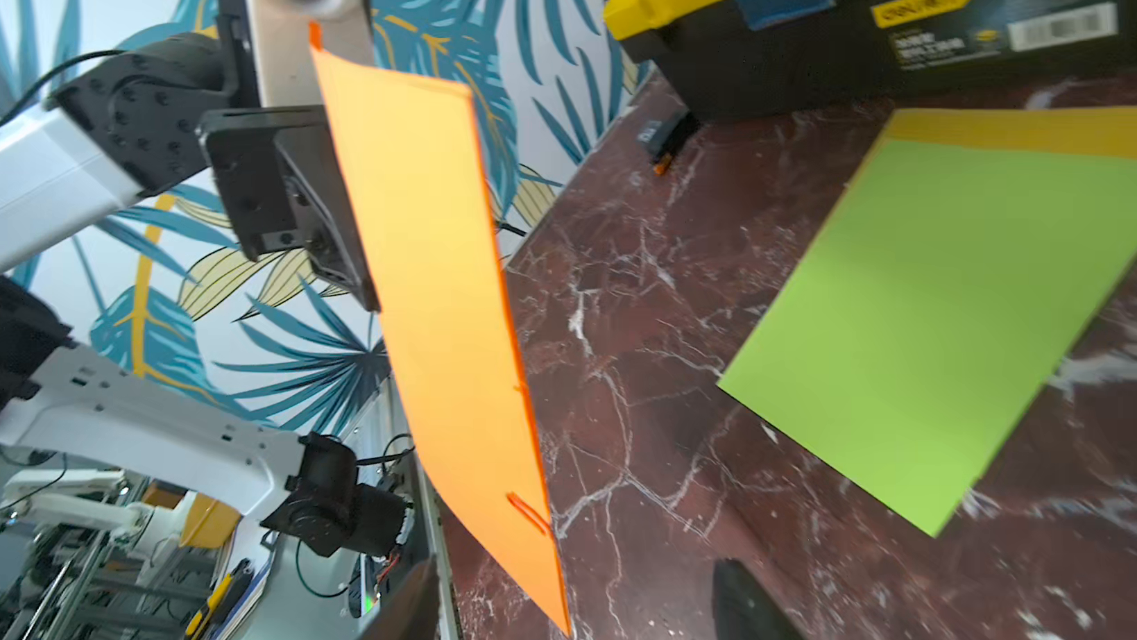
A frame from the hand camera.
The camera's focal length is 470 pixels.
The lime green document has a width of 15.8cm.
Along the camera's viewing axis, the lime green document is 26.4cm out.
